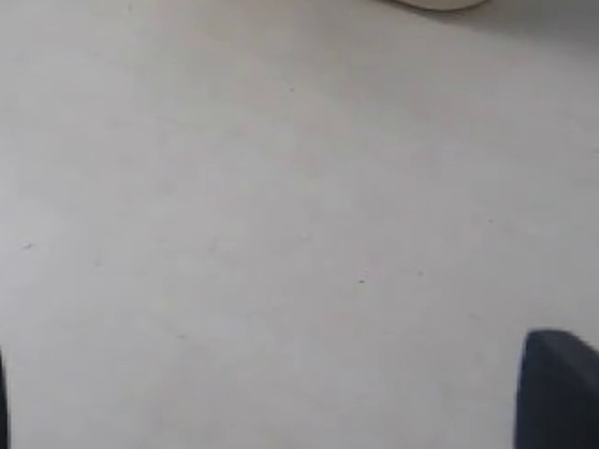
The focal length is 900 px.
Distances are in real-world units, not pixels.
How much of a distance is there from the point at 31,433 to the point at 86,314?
6.2cm

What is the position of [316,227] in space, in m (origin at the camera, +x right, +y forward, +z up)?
(0.009, 0.477, -0.001)

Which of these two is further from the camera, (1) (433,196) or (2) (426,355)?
(1) (433,196)

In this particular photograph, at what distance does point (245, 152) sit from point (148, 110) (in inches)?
2.61

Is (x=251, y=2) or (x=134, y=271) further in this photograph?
(x=251, y=2)

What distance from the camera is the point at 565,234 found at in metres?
0.47

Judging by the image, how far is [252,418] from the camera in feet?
1.39

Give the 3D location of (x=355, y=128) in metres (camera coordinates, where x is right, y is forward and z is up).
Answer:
(0.032, 0.511, 0.055)

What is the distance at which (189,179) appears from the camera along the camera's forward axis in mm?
494

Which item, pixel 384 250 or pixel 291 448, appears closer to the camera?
pixel 291 448

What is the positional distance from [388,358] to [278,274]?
7.0 centimetres

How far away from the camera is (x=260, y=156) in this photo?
502 millimetres

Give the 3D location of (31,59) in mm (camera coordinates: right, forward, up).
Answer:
(-165, 544, 102)

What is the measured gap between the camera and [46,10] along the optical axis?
566 mm

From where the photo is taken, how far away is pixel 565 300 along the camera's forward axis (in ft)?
1.49

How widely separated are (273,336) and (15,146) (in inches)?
7.52

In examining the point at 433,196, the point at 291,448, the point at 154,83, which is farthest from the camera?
the point at 154,83

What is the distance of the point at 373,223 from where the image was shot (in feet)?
1.57

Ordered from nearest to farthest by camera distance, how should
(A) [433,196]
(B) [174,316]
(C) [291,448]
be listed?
(C) [291,448], (B) [174,316], (A) [433,196]

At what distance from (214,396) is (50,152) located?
0.18 m

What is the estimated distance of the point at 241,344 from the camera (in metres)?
0.44

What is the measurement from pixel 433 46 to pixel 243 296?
0.20 metres

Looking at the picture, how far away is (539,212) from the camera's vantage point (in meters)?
0.48
